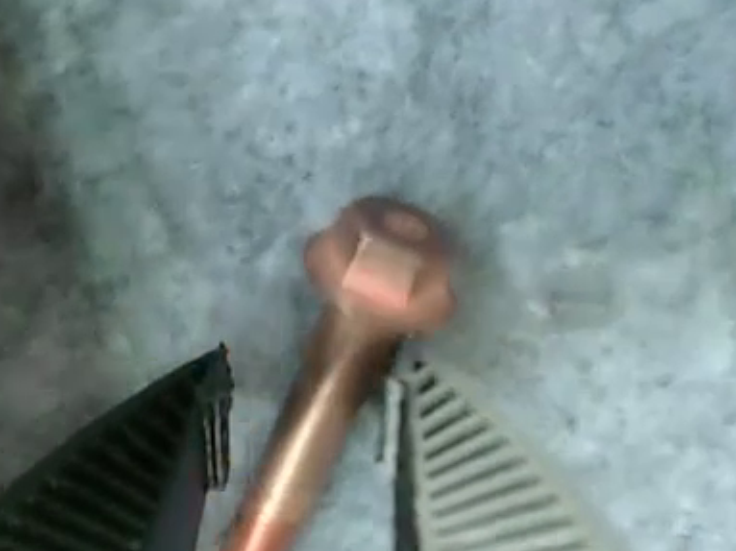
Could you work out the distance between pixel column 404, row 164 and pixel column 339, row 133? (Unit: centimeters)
Roughly 1.0 cm.
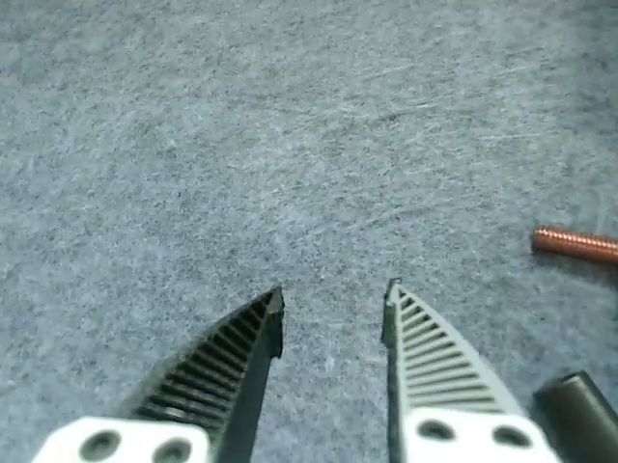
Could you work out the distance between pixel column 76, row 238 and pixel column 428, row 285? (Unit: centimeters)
Roughly 17.3 cm.
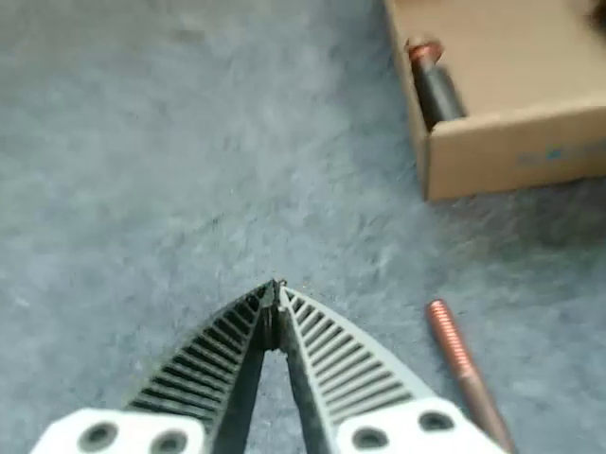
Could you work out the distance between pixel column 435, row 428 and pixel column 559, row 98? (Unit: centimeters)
Roughly 18.0 cm.
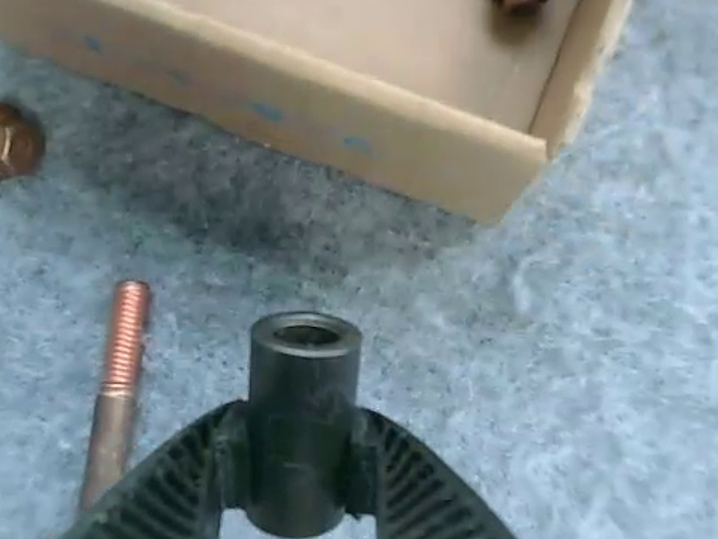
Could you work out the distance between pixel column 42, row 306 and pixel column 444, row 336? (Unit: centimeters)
Roughly 10.8 cm.
